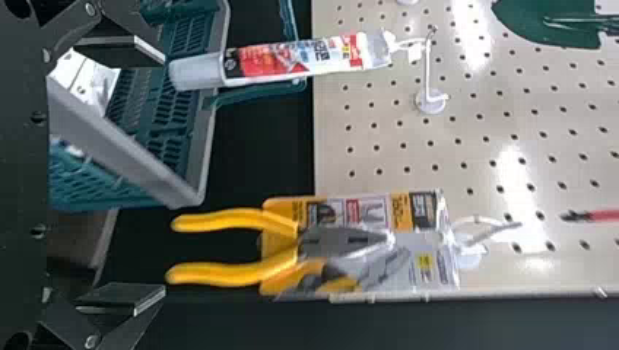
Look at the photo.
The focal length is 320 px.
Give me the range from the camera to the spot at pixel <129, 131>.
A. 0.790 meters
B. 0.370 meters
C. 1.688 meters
B.
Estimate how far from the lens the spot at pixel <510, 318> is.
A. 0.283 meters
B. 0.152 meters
A.
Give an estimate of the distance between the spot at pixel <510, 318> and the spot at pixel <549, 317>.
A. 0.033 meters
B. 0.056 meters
A.
